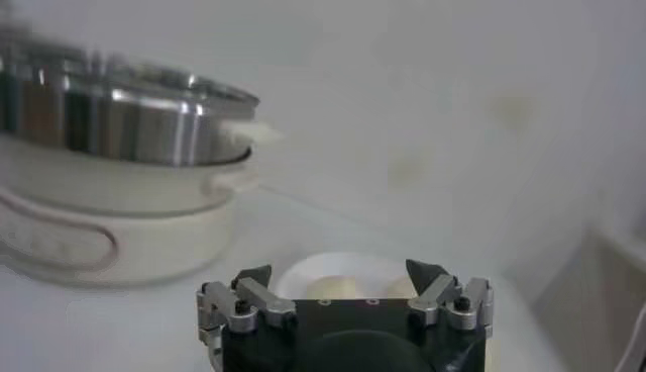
> Compute the depth of point (327, 233) in camera coordinates. Measure in millimetres. No need to be exact.
669 mm
> Tell me which of point (618, 90) and point (241, 320) sits nearer to the lens.
point (241, 320)
> From the camera's point of view, which is nearer: point (537, 86) or point (307, 80)?
point (537, 86)
> Can you tell how far point (34, 345) is from the camera (millimetres)? No need to be exact.
242 mm
> distance camera point (549, 293)
Measure in millimetres. No need to be exact.
622 mm
